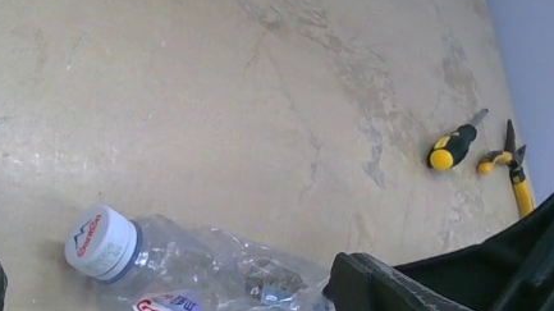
Q1. To centre the cap @ (101, 241) by extending the frame, which side should I extend, right or left?
A1. left

Q2. Turning the picture 90 degrees anticlockwise into portrait, which half would hold the cap @ (101, 241), the top or bottom?
A2. bottom

